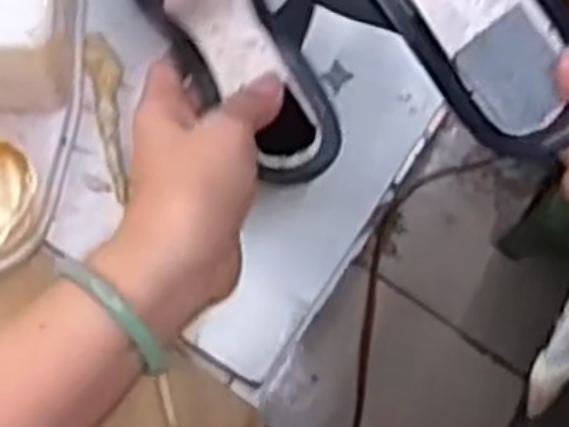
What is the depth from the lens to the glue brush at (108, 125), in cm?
54.5
